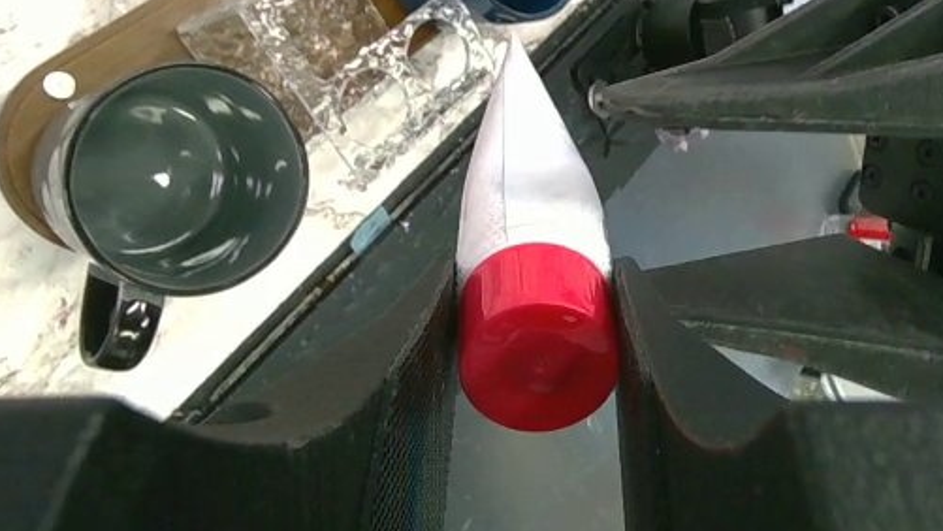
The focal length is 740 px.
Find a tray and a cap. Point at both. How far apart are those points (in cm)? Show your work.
Tray: at (140, 42), depth: about 34.6 cm
Cap: at (537, 321), depth: about 11.7 cm
Gap across the image: about 21.6 cm
Depth gap = 34.6 - 11.7 = 22.9 cm
Distance = sqrt(gap across the image^2 + depth gap^2) = sqrt(21.6^2 + 22.9^2) = 31.5 cm
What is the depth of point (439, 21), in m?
0.38
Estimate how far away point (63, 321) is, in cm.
35.0
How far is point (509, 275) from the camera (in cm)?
12.3
